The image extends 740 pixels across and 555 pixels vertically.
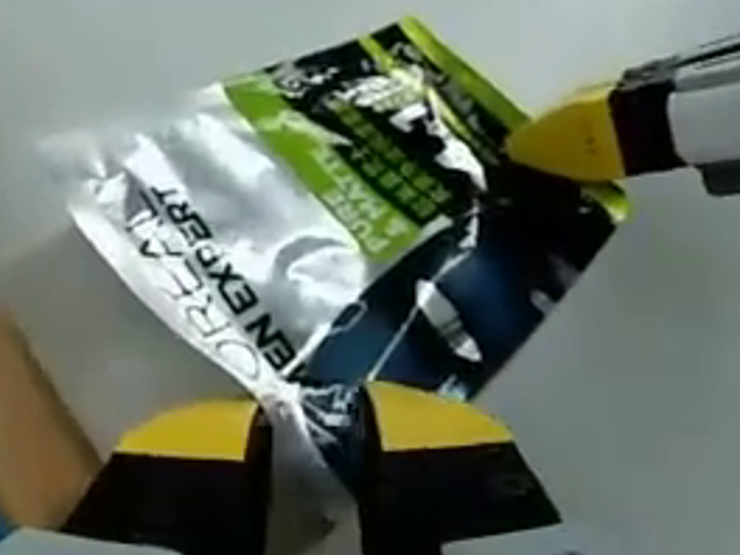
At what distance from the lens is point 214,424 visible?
98mm

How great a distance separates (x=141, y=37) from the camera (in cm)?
18.8

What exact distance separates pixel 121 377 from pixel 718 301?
0.753ft

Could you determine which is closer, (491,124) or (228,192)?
(228,192)

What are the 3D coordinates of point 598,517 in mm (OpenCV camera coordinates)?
(80, 88, 187)

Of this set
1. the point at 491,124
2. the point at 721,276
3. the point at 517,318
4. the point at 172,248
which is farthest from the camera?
the point at 721,276

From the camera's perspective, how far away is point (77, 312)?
16.0 cm

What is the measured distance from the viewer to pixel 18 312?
6.07 inches

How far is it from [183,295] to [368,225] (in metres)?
0.057

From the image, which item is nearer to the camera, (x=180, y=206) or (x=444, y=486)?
(x=444, y=486)

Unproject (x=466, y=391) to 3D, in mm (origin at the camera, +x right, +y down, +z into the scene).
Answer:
(28, 34, 170)

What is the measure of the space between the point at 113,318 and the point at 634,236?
190 mm

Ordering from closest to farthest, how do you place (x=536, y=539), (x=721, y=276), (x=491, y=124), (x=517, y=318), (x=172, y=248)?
(x=536, y=539), (x=172, y=248), (x=517, y=318), (x=491, y=124), (x=721, y=276)

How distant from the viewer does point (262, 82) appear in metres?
0.184

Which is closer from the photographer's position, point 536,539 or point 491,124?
point 536,539

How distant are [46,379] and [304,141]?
0.104m

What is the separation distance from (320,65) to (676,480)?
0.206 metres

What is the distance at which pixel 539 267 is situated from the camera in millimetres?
190

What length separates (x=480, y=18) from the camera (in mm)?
233

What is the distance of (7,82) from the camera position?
0.556 ft

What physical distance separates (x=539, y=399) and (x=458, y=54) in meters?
0.134

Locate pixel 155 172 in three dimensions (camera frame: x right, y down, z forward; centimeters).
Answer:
(-6.0, -2.8, 15.8)

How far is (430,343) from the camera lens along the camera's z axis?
0.554 ft
